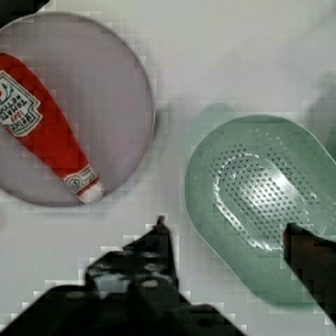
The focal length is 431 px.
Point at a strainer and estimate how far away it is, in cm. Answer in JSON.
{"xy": [277, 203], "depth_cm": 54.2}
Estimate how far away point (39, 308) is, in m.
0.10
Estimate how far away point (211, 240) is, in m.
0.52
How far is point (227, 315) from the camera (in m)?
0.57
